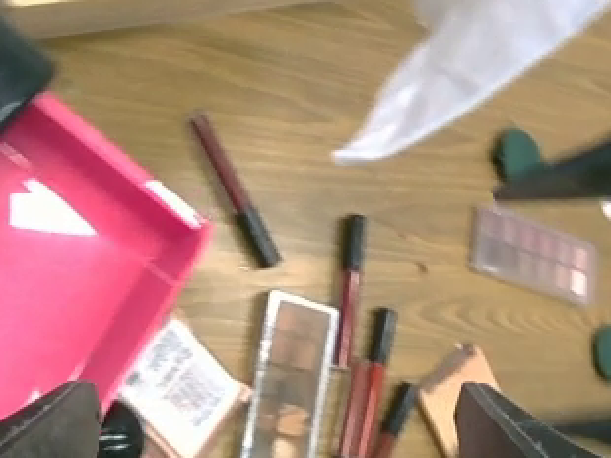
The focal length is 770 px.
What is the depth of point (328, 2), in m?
0.531
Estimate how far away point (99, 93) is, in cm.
43.7
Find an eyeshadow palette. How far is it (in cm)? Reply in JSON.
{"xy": [533, 257], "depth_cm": 61.0}
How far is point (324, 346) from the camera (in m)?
0.494
